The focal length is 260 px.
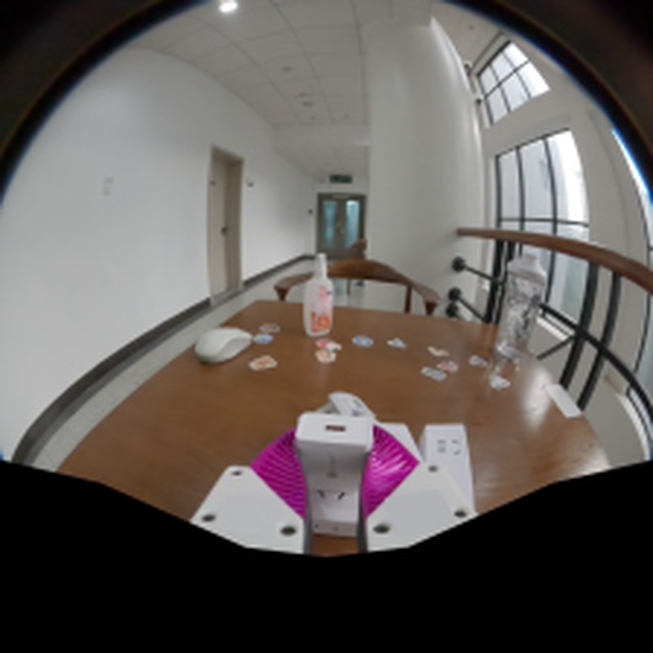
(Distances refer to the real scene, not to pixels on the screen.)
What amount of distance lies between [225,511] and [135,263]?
2.342m

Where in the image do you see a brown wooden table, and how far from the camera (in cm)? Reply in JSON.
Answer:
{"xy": [176, 424], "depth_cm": 23.5}

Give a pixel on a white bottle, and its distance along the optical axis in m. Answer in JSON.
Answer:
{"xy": [319, 298], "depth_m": 0.442}

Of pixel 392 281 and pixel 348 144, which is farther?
pixel 348 144

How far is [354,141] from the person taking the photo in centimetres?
389.8

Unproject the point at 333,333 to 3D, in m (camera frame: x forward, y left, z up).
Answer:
(0.491, -0.013, -0.015)

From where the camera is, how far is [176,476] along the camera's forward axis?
0.170m

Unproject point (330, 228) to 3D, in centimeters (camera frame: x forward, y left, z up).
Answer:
(695.1, -10.9, 277.2)

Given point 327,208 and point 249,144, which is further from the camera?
point 327,208

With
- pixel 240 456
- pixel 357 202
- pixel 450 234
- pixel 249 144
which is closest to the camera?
pixel 240 456

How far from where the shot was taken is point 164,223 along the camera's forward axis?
6.363 feet

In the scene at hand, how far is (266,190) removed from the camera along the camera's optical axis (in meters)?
4.187

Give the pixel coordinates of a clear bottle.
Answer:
[520,307]

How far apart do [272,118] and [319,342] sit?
4883mm

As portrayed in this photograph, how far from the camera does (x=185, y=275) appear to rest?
95.35 inches

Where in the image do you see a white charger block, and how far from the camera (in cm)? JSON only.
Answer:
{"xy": [333, 453], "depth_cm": 12.1}

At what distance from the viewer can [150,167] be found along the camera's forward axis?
148.9 centimetres

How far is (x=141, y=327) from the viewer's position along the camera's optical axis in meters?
1.837

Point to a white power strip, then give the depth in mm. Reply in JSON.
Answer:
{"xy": [447, 453], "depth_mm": 178}

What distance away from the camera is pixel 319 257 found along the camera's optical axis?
43.4 cm

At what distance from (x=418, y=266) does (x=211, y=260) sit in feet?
9.327

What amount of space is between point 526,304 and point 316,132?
16.924ft
